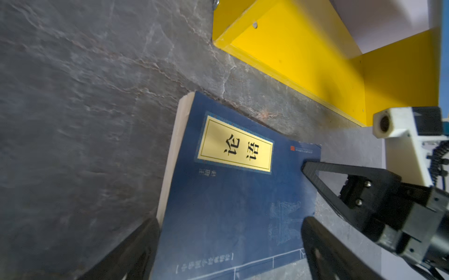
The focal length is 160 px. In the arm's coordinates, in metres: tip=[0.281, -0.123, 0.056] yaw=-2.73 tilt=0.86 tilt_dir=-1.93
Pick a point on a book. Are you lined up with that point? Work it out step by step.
Book: pixel (231, 194)
Spot straight below the gripper: (203, 216)
Offset right in the image ≈ 0.026 m
Offset up in the image ≈ 0.012 m
Image right, in the arm's axes = (cos(yaw), sin(yaw)) = (cos(-2.73), sin(-2.73)) = (-0.916, -0.400)
Image up, in the arm's axes = (-sin(yaw), cos(yaw)) = (0.400, -0.916)
Move = offset right × image right + offset up × image up = 0.026 × (-0.916, -0.400) + 0.012 × (0.400, -0.916) = (-0.019, -0.021) m
Goal = tip + move = (0.281, -0.123) + (-0.019, -0.021) = (0.262, -0.144) m
Distance to move = √((-0.019)² + (-0.021)²) = 0.028 m
Lined up (within 0.02 m)? 0.028 ≥ 0.02, so no
